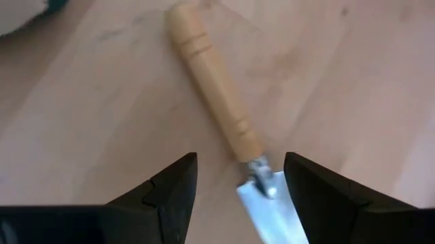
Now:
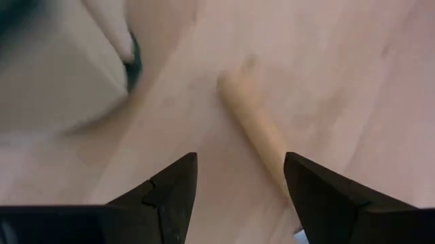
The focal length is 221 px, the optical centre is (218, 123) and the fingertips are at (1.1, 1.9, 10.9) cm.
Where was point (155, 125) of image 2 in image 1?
[89, 59]
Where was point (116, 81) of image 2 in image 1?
out of view
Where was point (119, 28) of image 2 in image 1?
out of view
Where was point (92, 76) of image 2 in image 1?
out of view
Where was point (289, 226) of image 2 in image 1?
[234, 178]
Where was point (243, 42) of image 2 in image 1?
out of view
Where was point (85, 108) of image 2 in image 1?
out of view
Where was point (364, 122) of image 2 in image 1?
[314, 83]
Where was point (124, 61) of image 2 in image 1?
out of view
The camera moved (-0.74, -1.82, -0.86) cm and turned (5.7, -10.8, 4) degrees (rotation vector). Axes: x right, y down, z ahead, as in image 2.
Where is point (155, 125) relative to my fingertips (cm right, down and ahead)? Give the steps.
Same point in image 1: (89, 59)
Lens distortion: small
With the camera's turn undone = (89, 59) rotated by (-5.7, 10.8, -4) degrees = (139, 93)
Shift in y = 93 - 125 = -32 px
Pixels from centre = 93 - 123 = -30 px
Depth = (focal length * move down - pixels from centre * move ahead) / shift = (221 * (-1.82) - (-30) * (-0.86)) / (-32) = (-402.22 - 25.8) / (-32) = -428.02 / (-32) = 13.4 cm
Right of the camera = (x - centre x) * depth / focal length = (155 - 218) * 13.4 / 221 = -3.8 cm
Down from the camera = (y - centre y) * depth / focal length = (125 - 123) * 13.4 / 221 = 0.1 cm
Offset = (right, down, depth) - fingertips = (-3.8, 0.1, 13.4) - (1.1, 1.9, 10.9) = (-4.9, -1.8, 2.5) cm
If I closed now, would that point be between the fingertips? no
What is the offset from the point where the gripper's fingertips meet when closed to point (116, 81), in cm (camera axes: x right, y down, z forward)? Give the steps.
Same point in image 1: out of view, so can't triangulate
Estimated depth ≈ 11.9 cm
Right of the camera = (x - centre x) * depth / focal length = (116 - 218) * 11.9 / 221 = -5.5 cm
Down from the camera = (y - centre y) * depth / focal length = (81 - 123) * 11.9 / 221 = -2.3 cm
Offset = (right, down, depth) - fingertips = (-5.5, -2.3, 11.9) - (1.1, 1.9, 10.9) = (-6.6, -4.2, 1.0) cm
If I closed now, would that point be between the fingertips? no
